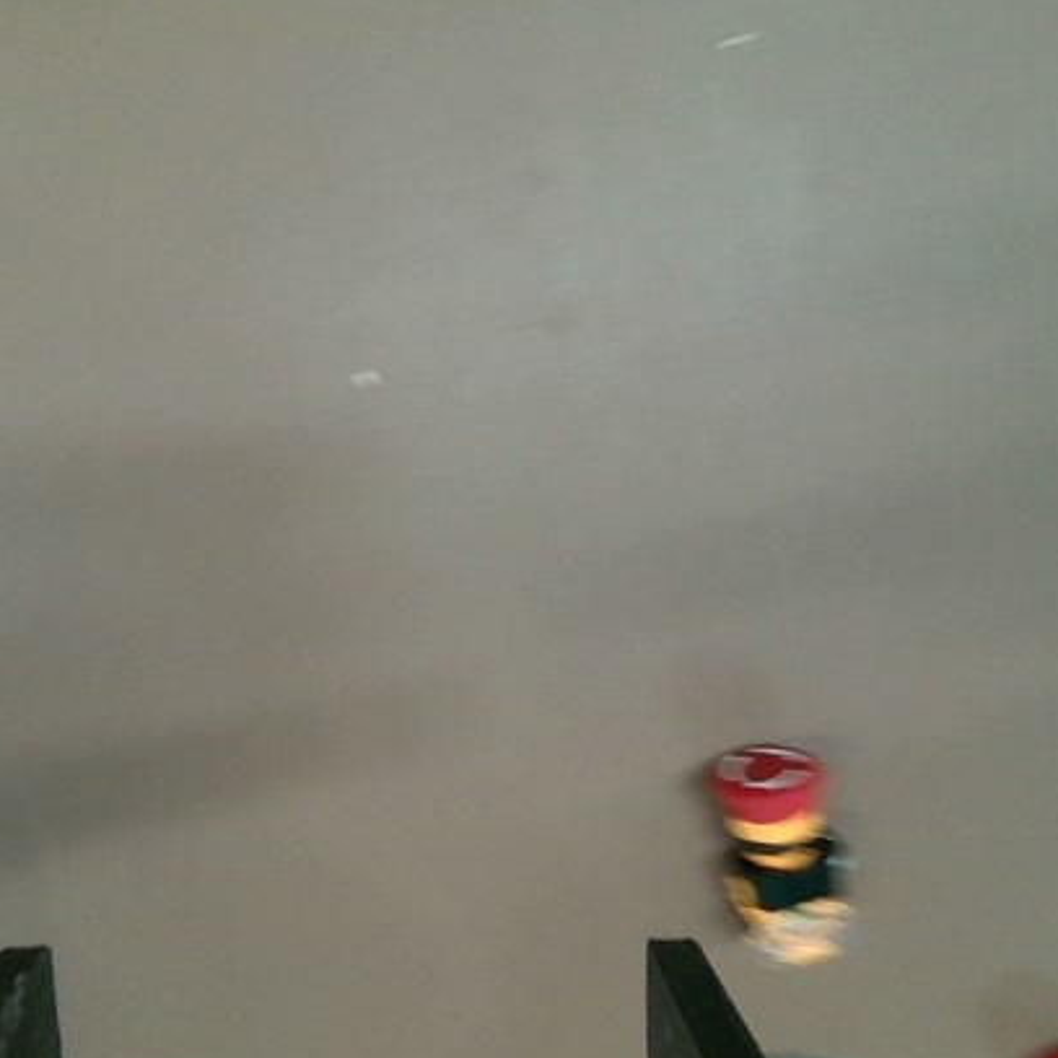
The span of the red-capped button @ <776, 849> from edge to edge is 4.4 centimeters.
The span of the red-capped button @ <776, 849> along its longest direction is 8.3 centimeters.
